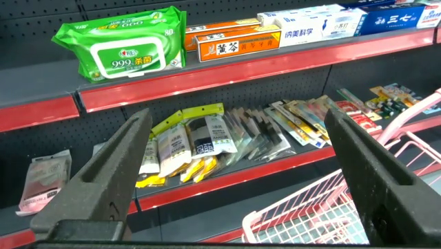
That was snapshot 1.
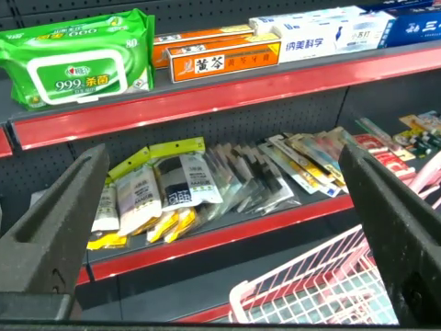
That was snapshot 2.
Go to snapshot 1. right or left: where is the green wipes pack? left
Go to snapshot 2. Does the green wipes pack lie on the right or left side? left
